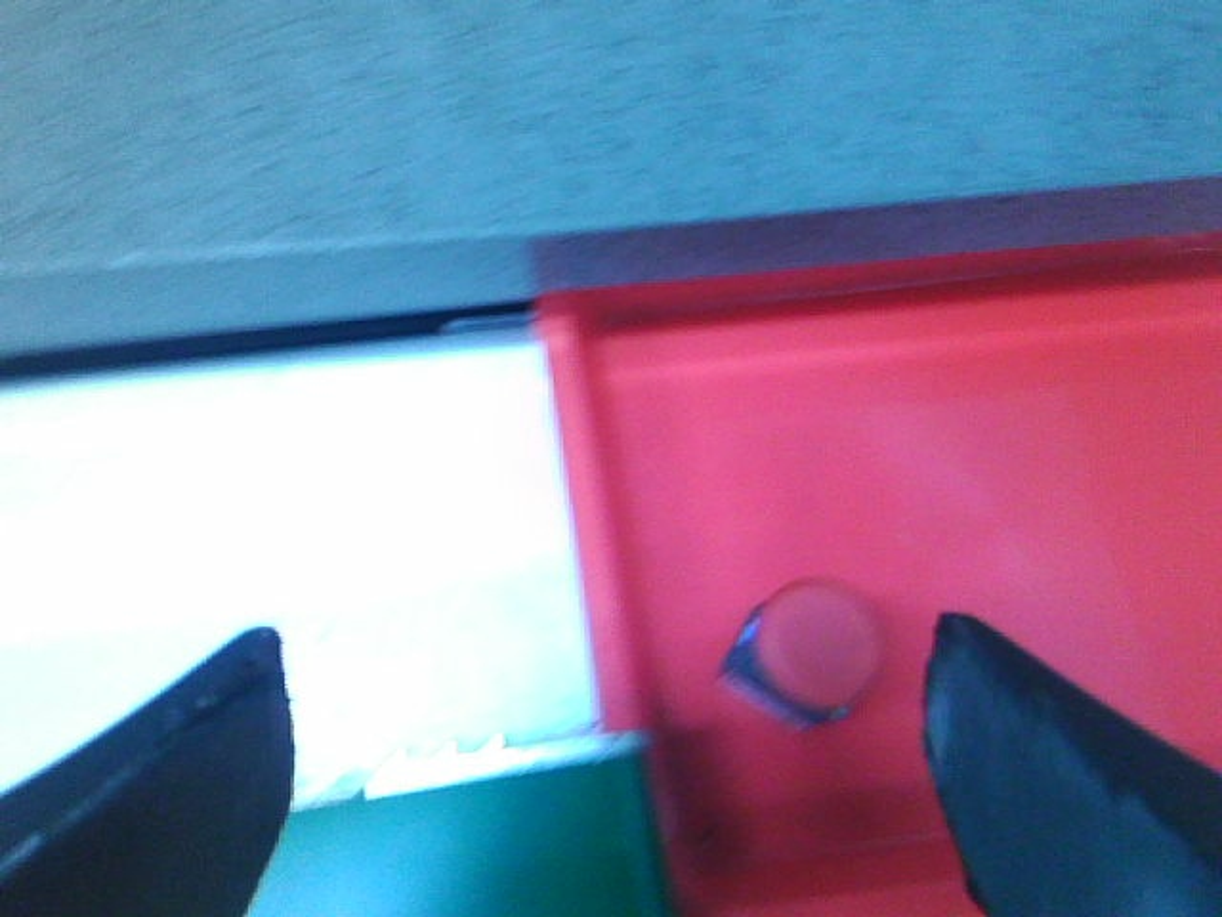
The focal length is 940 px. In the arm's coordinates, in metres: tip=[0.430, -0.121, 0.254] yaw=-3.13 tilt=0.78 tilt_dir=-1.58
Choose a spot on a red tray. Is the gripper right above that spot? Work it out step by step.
Red tray: pixel (982, 434)
Spot straight below the gripper: (622, 786)
Error right in the picture ≈ 0.150 m
Error up in the picture ≈ 0.134 m
Picture right, in the arm's axes = (cos(yaw), sin(yaw)) = (cos(-3.13), sin(-3.13)) = (-1.000, -0.012)
Picture up, in the arm's axes = (-sin(yaw), cos(yaw)) = (0.012, -1.000)
Move = error right × picture right + error up × picture up = 0.150 × (-1.000, -0.012) + 0.134 × (0.012, -1.000) = (-0.148, -0.136) m
Target = tip + move = (0.430, -0.121) + (-0.148, -0.136) = (0.282, -0.257) m
Length of the move = √((-0.148)² + (-0.136)²) = 0.201 m
Lined up (within 0.02 m)? 0.201 ≥ 0.02, so no
